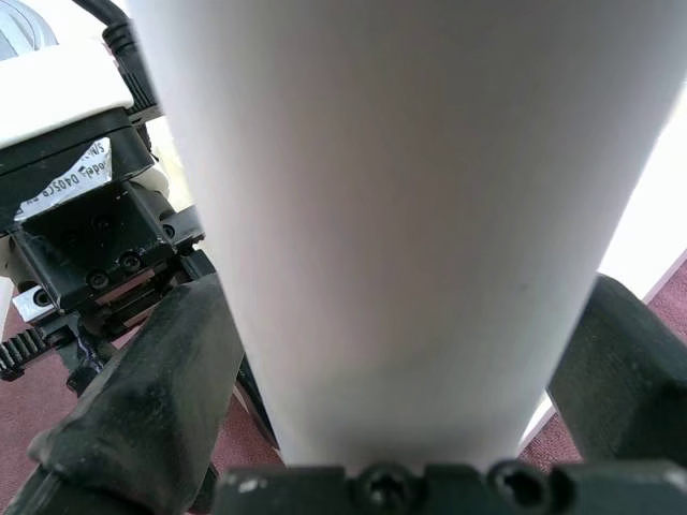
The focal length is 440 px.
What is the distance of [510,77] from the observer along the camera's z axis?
0.133 feet

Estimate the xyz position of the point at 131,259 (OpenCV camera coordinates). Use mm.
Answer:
(-56, 1, 113)

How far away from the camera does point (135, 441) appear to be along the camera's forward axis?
61mm

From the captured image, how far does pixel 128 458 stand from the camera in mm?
60

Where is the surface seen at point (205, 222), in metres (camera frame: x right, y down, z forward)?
(-0.019, -0.004, 0.061)

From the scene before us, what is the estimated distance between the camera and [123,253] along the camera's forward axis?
0.369ft

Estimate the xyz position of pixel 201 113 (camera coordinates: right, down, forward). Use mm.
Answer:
(-16, -15, 48)

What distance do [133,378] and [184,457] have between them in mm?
15

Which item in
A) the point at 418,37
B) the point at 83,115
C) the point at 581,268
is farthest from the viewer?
the point at 83,115

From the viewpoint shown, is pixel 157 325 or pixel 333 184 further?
pixel 157 325

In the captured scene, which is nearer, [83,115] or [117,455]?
[117,455]

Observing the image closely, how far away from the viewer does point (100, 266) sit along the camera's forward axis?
11.0 centimetres

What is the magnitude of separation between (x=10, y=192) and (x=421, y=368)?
9.2 centimetres

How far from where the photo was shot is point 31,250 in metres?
0.10

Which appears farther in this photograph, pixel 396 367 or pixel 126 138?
pixel 126 138

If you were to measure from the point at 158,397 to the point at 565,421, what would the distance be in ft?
0.23

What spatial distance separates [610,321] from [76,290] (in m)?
0.12

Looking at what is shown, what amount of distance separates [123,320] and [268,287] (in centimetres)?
8.5

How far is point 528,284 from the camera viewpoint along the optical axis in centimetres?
5.7

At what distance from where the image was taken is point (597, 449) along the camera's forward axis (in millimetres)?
72

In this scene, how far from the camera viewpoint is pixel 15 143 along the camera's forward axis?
0.09 m

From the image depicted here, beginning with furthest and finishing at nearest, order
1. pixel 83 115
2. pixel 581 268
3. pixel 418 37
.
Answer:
pixel 83 115
pixel 581 268
pixel 418 37

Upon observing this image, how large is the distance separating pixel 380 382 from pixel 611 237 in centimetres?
3.8
